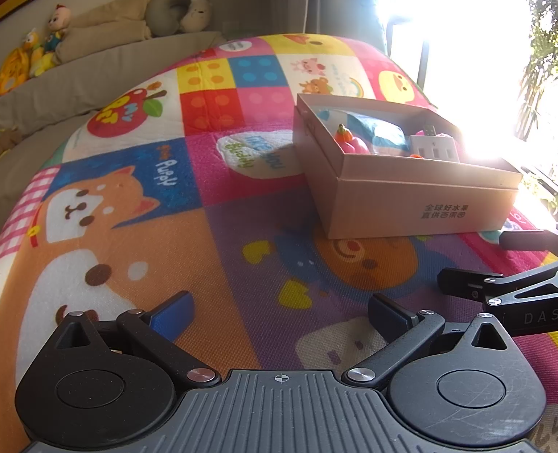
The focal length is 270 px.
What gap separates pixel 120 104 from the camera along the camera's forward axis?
37.1 centimetres

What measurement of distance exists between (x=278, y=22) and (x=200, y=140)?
31.73 inches

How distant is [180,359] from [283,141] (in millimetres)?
325

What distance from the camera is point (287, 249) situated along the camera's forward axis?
0.632ft

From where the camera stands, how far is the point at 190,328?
0.141 metres

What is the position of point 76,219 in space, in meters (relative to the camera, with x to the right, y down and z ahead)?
(-0.198, -0.007, 0.211)

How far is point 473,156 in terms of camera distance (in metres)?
0.246

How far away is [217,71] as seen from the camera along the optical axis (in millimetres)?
430

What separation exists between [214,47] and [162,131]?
0.924 feet

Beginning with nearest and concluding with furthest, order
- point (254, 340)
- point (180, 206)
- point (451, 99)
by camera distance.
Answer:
point (254, 340), point (180, 206), point (451, 99)

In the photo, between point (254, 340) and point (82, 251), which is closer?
point (254, 340)

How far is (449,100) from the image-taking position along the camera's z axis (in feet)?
6.746

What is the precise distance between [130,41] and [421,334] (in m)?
1.313

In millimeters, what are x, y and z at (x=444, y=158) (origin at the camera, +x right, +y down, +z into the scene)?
(156, -65, 215)

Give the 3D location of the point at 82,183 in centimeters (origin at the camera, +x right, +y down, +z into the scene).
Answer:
(-24.2, -5.4, 26.8)

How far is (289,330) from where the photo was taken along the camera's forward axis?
14.2cm

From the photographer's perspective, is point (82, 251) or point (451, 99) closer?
point (82, 251)

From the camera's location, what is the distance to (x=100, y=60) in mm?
809

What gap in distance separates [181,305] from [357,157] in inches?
5.23

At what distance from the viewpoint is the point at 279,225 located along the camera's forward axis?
0.214 m

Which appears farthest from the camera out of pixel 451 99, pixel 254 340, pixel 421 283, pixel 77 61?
pixel 451 99

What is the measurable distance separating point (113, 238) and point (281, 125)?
0.308m
